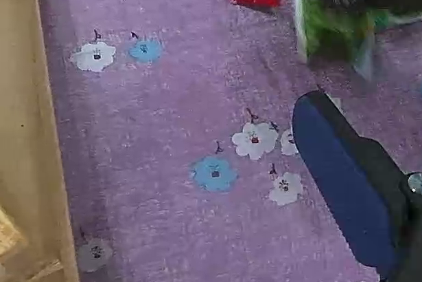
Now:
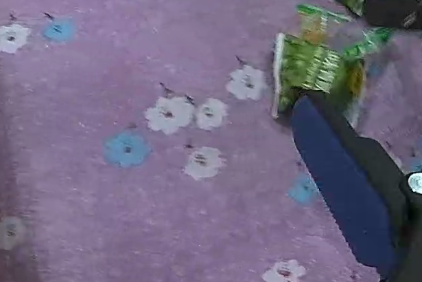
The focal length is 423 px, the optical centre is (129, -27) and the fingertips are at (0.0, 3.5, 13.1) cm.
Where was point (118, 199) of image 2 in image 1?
[204, 223]
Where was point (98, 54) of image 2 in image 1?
[184, 77]
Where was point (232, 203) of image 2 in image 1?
[311, 228]
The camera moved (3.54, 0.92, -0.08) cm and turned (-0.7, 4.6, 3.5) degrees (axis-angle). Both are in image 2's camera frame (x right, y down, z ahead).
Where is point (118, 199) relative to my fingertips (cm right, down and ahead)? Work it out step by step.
Match in image 1: (204, 223)
Lens distortion: too large to triangulate
Estimated depth ≈ 18.5 cm
Right of the camera ≈ -0.6 cm
Down from the camera ≈ 11.0 cm
From the fingertips = (right, down, depth) - fingertips = (-0.6, 11.0, 18.5) - (0.0, 3.5, 13.1) = (-0.6, 7.5, 5.4) cm
Between the fingers? no
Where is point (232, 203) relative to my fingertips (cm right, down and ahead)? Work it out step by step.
Match in image 1: (311, 228)
Lens distortion: too large to triangulate
Estimated depth ≈ 18.2 cm
Right of the camera ≈ 5.1 cm
Down from the camera ≈ 11.4 cm
From the fingertips = (right, down, depth) - fingertips = (5.1, 11.4, 18.2) - (0.0, 3.5, 13.1) = (5.1, 7.9, 5.1) cm
Between the fingers? no
